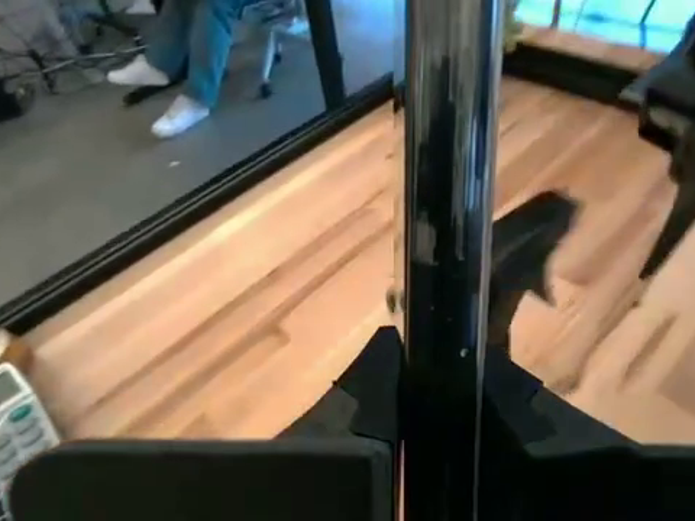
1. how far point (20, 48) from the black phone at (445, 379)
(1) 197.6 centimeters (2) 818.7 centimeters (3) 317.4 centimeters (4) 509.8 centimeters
3
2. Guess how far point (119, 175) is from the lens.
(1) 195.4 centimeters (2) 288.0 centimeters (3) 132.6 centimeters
1
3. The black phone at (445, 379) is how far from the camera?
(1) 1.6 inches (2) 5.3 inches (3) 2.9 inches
3
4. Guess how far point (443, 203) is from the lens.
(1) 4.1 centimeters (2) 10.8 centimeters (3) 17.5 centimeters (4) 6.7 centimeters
4
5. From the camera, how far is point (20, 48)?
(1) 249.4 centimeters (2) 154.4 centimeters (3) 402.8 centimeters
1
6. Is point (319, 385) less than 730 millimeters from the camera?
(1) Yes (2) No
1
